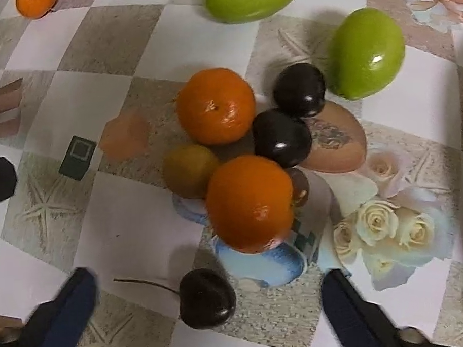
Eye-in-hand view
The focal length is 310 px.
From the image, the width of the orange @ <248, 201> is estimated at 1.3 inches.
